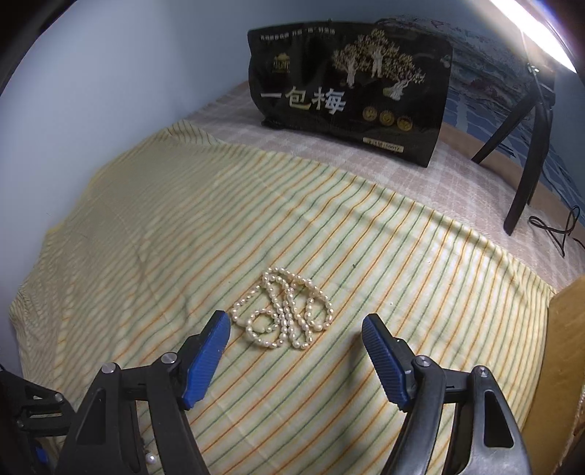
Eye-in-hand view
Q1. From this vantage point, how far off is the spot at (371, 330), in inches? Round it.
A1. 4in

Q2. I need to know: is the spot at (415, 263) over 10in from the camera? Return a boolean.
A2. False

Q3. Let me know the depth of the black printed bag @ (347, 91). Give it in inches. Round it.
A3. 8in

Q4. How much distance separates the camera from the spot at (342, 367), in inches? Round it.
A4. 4in

